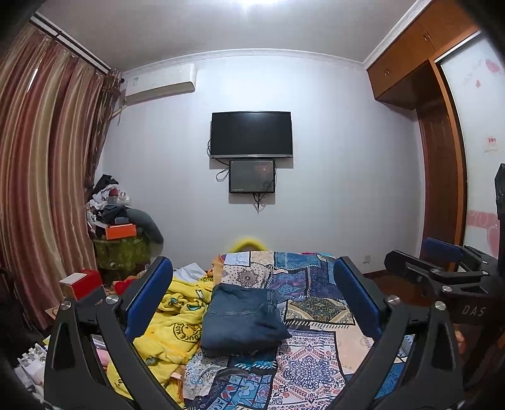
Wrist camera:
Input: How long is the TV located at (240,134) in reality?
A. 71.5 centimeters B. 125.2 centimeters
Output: A. 71.5 centimeters
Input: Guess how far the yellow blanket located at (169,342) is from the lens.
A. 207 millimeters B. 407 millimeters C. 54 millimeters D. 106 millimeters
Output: B. 407 millimeters
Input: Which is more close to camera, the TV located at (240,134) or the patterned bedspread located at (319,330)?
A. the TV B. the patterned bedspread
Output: B. the patterned bedspread
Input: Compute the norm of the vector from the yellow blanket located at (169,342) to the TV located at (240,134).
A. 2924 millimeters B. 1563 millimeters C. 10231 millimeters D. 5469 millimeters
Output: B. 1563 millimeters
